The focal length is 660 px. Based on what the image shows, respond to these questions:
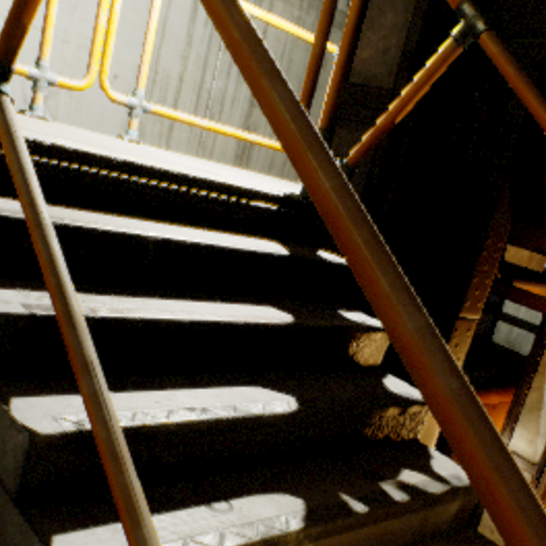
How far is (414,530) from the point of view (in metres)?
2.69

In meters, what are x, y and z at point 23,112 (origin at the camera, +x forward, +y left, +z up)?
(5.06, 1.76, 1.10)

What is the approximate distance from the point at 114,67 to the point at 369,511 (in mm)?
8435

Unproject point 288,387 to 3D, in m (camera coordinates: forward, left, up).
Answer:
(2.83, -0.08, -0.51)

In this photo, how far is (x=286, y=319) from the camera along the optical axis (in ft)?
9.88

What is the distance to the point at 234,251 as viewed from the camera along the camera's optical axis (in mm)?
3117

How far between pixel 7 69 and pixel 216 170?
221cm

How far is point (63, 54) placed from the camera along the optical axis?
9138 mm

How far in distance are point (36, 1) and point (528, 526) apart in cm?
234

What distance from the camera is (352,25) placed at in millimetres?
3661

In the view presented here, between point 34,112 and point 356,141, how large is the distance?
96.2 inches

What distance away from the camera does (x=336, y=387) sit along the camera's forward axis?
299cm

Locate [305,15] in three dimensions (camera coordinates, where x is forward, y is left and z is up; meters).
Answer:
(11.31, -0.58, 4.08)

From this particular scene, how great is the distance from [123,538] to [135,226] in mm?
1425

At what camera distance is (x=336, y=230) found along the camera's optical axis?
4.09ft

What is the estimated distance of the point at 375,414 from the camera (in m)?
2.91

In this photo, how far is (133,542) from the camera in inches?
66.7
